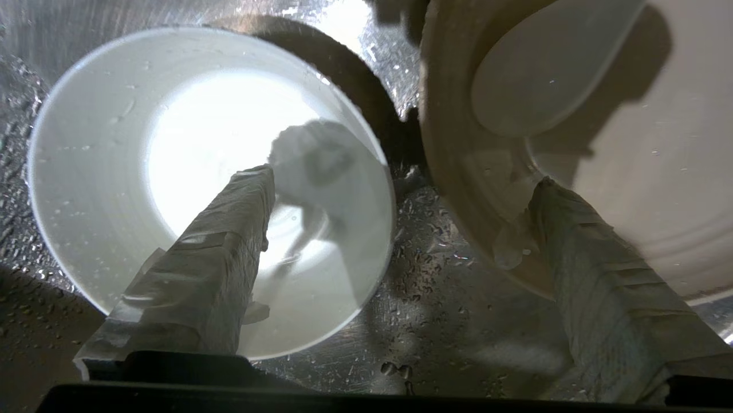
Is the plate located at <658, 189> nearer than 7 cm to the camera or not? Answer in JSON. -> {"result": false}
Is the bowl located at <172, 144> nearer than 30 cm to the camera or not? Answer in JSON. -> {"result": true}
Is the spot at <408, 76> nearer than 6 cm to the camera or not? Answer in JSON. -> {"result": false}
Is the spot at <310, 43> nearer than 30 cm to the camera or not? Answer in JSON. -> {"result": true}
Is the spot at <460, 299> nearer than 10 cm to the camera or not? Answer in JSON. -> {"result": false}
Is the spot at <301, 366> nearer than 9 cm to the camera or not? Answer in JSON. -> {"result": false}
